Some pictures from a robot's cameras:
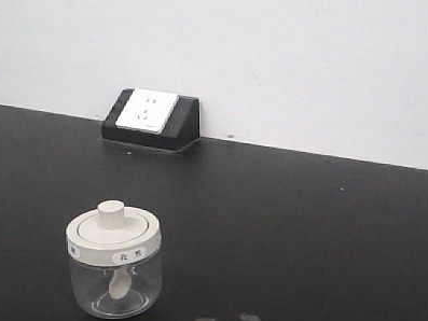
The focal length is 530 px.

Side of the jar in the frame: left.
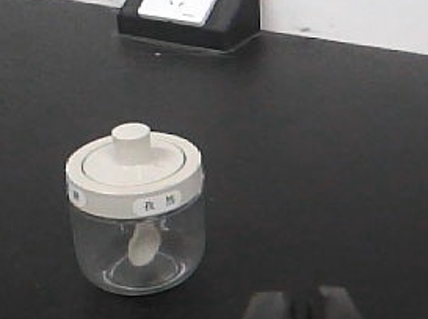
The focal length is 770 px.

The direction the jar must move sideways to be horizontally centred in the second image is right.
